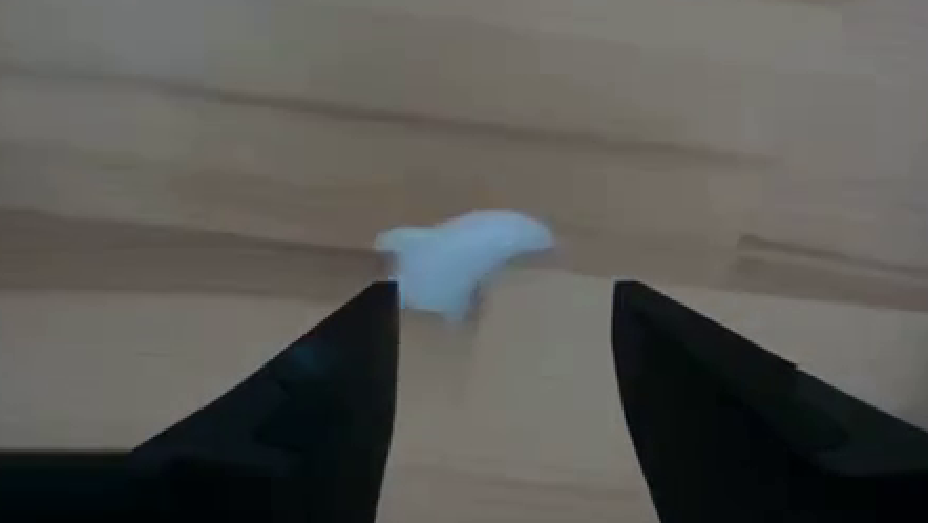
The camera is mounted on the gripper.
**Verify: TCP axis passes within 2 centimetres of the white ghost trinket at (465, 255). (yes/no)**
Yes

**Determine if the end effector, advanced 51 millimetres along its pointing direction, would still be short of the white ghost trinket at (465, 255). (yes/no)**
No

